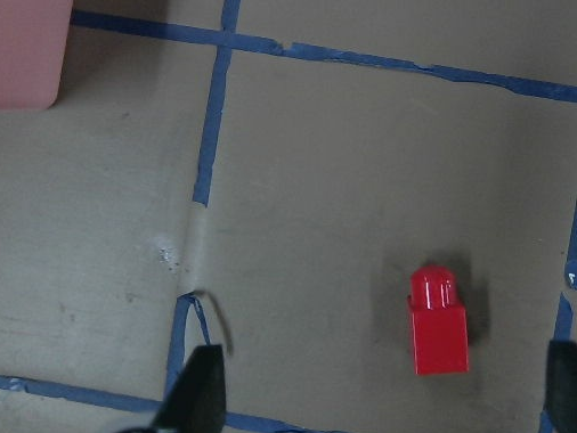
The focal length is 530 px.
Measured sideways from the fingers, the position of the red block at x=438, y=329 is 42 mm right.
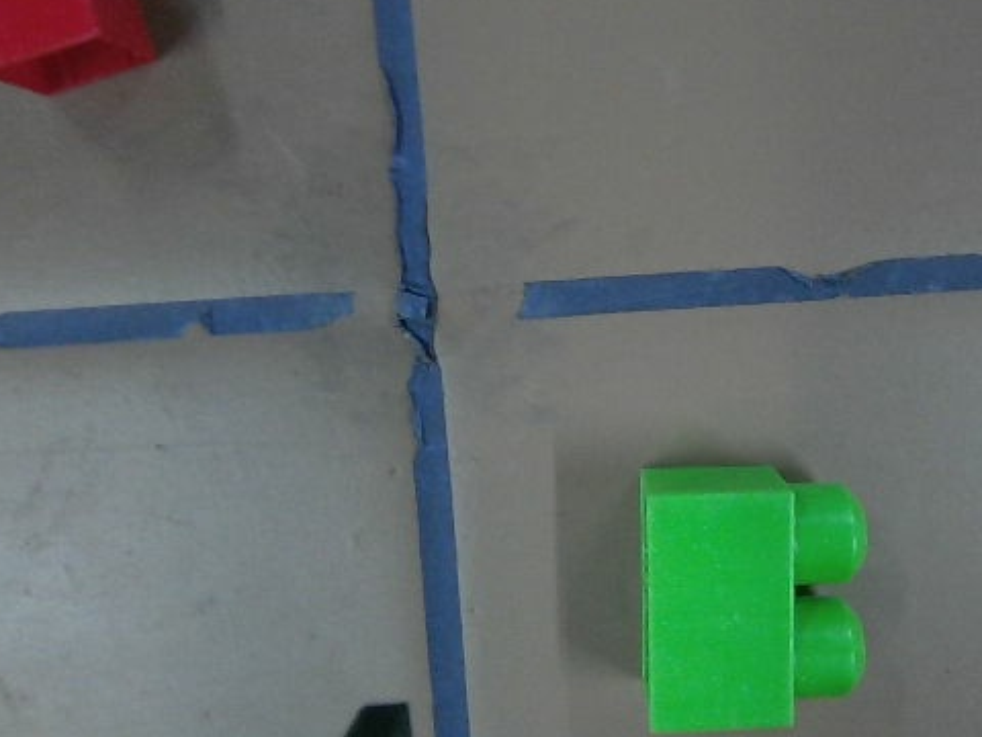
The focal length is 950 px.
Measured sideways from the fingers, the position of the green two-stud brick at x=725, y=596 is 13 mm right.
